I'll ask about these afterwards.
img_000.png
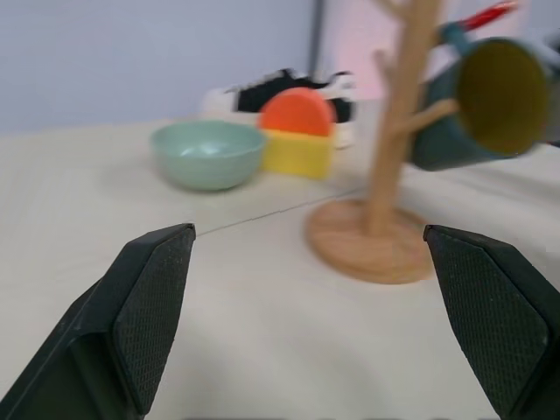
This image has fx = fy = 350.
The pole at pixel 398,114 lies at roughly 10 in from the camera.
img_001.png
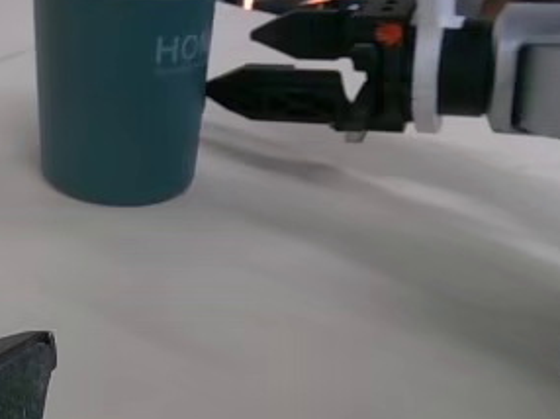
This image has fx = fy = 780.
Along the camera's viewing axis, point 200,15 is 13 in out.
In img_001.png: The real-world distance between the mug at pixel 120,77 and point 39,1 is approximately 2 in.
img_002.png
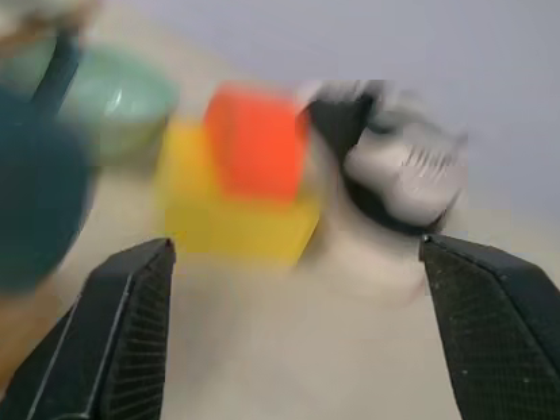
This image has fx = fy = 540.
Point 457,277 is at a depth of 4 in.
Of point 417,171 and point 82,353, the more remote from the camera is point 417,171.
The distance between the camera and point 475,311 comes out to 3 in.
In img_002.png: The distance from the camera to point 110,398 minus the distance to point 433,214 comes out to -12 in.
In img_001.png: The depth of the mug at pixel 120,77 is 13 in.
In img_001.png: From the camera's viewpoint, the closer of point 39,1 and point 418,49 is point 39,1.
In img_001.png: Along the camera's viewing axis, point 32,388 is 4 in out.
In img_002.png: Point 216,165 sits 14 in from the camera.
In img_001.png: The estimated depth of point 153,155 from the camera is 14 in.
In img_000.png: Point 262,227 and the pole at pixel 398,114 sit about 7 in from each other.
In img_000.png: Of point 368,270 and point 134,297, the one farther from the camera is point 368,270.
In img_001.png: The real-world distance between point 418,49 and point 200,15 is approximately 4 in.
